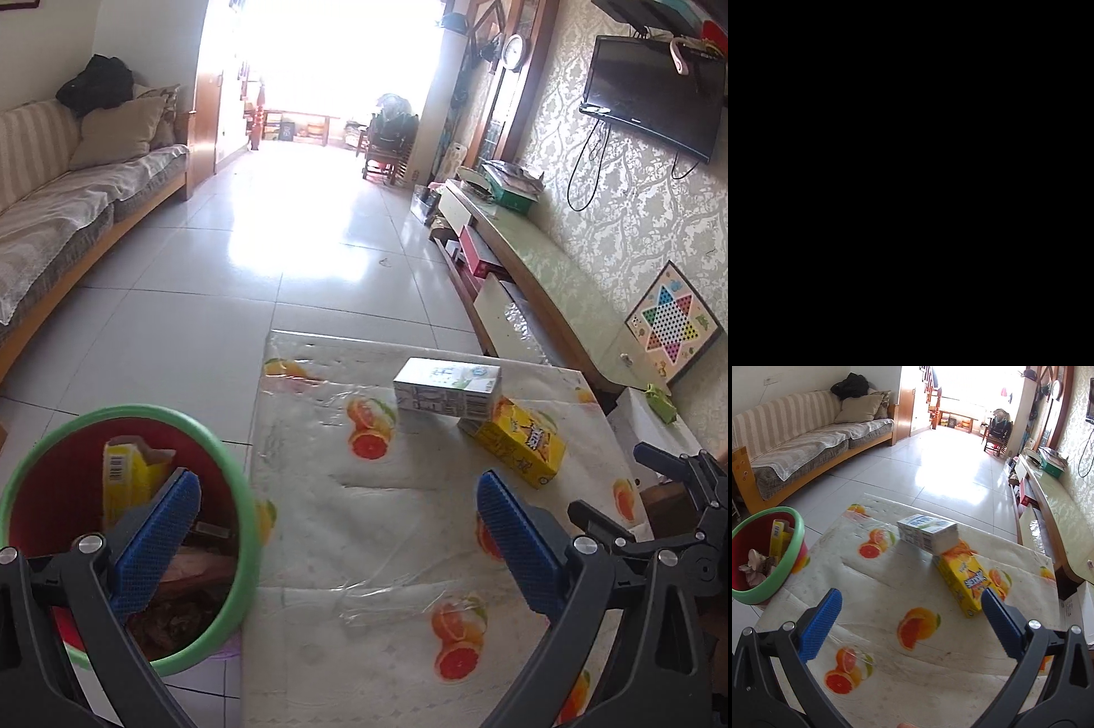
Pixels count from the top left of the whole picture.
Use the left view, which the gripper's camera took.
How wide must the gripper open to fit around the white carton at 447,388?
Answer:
Approximately 6.1 cm.
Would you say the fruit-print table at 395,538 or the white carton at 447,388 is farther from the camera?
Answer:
The white carton.
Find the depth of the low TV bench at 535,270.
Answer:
Approximately 94.8 cm.
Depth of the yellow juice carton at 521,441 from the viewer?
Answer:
Approximately 33.5 cm.
